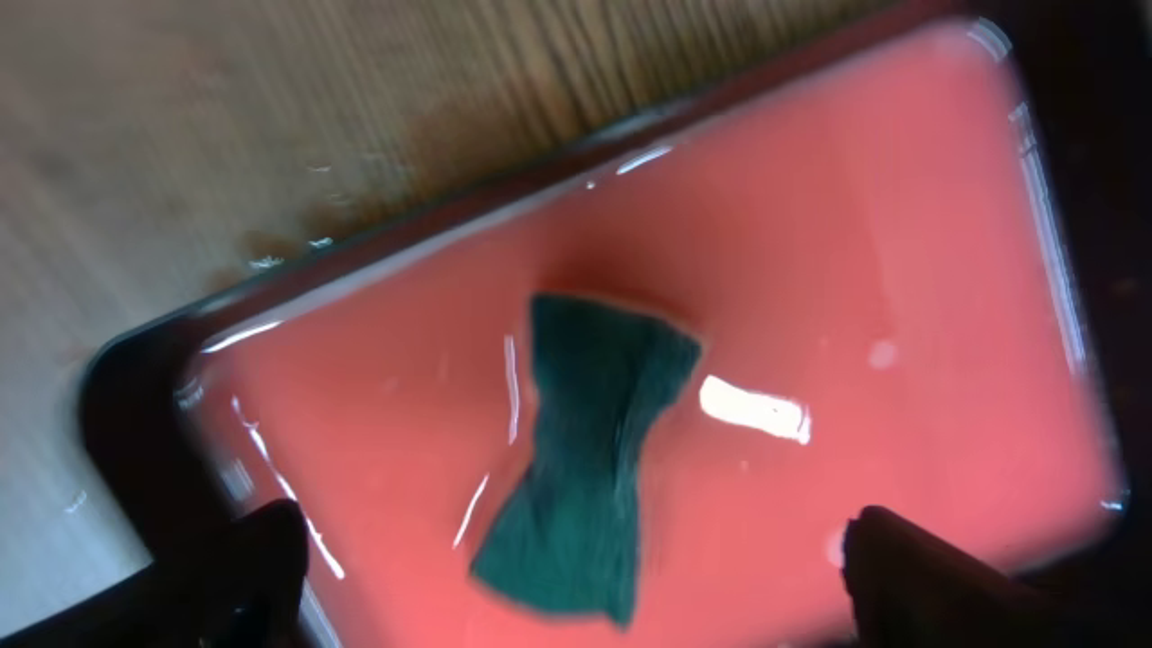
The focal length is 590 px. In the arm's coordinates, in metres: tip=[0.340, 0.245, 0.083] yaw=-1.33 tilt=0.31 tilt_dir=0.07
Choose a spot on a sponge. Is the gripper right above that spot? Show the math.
Sponge: pixel (614, 359)
Going straight down, the gripper lands at: (561, 414)
Error right in the image ~ 0.013 m
Error up in the image ~ 0.016 m
Image right, in the arm's axes = (cos(yaw), sin(yaw)) = (cos(-1.33), sin(-1.33)) = (0.238, -0.971)
Image up, in the arm's axes = (-sin(yaw), cos(yaw)) = (0.971, 0.238)
Move = error right * image right + error up * image up = 0.013 * (0.238, -0.971) + 0.016 * (0.971, 0.238) = (0.019, -0.009) m
Goal = tip + move = (0.340, 0.245) + (0.019, -0.009) = (0.359, 0.236) m
Length of the move = sqrt(0.019**2 + (-0.009)**2) = 0.021 m
Lined up (within 0.02 m)? 0.021 >= 0.02, so no
